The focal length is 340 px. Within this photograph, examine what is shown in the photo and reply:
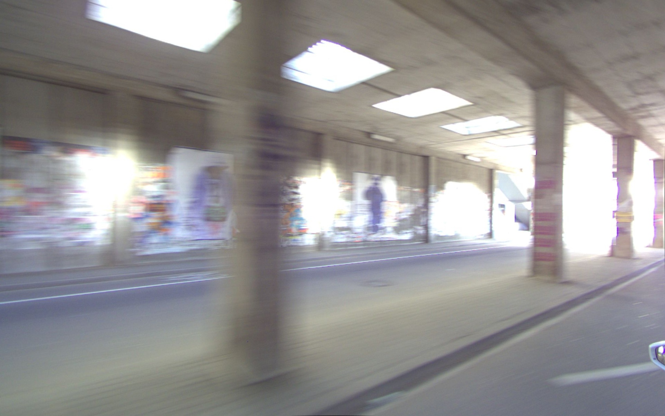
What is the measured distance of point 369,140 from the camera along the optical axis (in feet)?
49.8

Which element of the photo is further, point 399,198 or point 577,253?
point 399,198

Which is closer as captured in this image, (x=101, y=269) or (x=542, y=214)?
(x=542, y=214)

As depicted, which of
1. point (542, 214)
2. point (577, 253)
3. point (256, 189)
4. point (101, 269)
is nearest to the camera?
point (256, 189)

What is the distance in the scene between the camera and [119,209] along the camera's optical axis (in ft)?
30.0

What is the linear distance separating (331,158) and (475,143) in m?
7.61

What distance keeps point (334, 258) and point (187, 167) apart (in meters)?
5.51

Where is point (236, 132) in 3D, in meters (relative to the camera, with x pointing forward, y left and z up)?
(2.70, 0.78, 0.59)

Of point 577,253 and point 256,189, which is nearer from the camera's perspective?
point 256,189

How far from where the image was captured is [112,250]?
9.05 m

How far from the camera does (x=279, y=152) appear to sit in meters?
2.97

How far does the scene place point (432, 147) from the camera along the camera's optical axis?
1834 cm

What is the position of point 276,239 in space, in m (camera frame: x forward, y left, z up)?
(2.91, 0.50, -0.23)

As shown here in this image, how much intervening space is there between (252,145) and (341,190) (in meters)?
11.8

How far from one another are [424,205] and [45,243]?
50.8 ft

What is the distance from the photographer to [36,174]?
8.27 metres

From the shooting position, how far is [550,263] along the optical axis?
731 centimetres

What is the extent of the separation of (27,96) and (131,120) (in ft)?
7.11

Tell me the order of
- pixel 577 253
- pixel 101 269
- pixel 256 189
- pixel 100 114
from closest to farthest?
pixel 256 189 < pixel 101 269 < pixel 100 114 < pixel 577 253

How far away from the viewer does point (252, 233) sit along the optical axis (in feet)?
9.12

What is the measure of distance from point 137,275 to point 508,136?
589 inches

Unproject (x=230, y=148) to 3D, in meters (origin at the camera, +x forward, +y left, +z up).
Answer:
(2.78, 0.85, 0.49)

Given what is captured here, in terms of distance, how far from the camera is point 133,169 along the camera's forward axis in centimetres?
952
